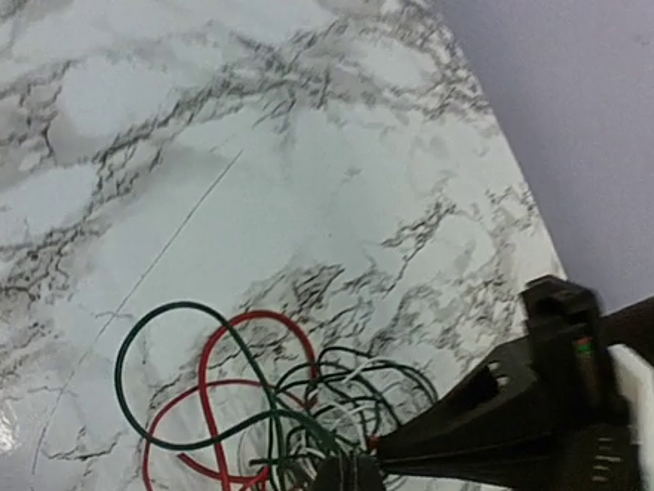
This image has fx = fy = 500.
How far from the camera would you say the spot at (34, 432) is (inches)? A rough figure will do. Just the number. 6
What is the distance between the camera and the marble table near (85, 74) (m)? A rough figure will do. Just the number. 0.21
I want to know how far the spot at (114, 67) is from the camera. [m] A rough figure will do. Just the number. 0.22
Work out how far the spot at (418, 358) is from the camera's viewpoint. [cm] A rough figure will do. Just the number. 31
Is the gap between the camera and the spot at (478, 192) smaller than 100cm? Yep.
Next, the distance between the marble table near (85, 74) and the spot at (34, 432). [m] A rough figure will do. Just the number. 0.16
